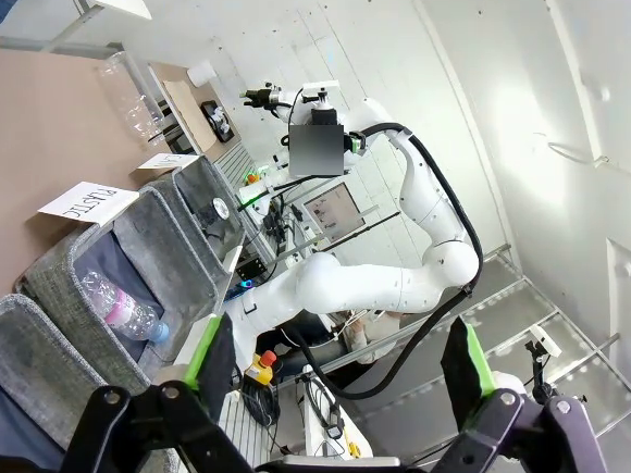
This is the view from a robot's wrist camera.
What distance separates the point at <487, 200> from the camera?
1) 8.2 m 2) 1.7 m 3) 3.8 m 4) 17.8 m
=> 3)
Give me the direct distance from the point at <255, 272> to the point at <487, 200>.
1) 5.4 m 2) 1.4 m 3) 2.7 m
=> 3)
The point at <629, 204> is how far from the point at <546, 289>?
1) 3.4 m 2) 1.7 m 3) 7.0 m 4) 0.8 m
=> 2)
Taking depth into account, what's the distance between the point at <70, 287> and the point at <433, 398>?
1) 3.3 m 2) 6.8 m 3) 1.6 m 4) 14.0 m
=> 1)
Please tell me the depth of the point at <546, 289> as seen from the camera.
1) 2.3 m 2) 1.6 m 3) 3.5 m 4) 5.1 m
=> 3)
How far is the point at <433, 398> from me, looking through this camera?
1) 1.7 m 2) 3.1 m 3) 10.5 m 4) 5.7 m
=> 2)
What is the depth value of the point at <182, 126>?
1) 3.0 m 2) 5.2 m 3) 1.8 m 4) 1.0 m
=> 3)
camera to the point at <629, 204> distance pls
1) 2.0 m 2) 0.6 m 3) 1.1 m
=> 1)
